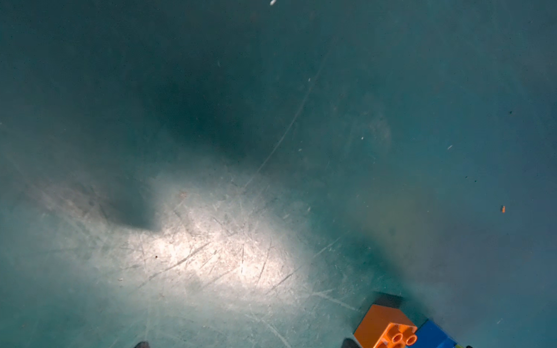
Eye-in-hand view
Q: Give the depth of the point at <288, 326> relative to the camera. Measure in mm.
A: 174 mm.
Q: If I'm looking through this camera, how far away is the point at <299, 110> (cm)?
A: 12.8 cm.
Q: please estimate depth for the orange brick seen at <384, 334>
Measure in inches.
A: 7.3 in.
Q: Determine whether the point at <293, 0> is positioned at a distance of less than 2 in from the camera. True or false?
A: False.
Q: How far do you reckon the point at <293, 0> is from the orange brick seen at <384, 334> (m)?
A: 0.206 m.
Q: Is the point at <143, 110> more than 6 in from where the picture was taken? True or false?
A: False.
